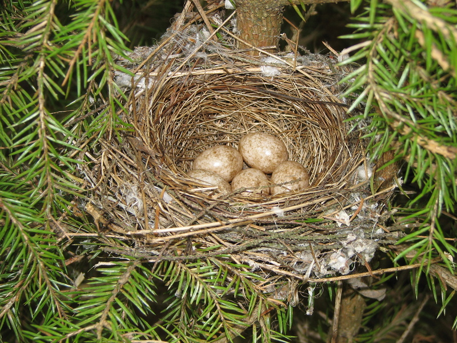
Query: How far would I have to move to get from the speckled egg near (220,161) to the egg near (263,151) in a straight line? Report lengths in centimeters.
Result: 2.1
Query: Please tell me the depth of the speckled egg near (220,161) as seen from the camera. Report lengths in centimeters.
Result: 25.7
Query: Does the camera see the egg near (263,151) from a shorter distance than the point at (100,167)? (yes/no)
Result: no
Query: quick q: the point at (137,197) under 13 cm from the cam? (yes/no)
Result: no
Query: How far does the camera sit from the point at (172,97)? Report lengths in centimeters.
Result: 24.4
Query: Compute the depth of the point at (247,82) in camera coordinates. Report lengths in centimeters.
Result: 25.2
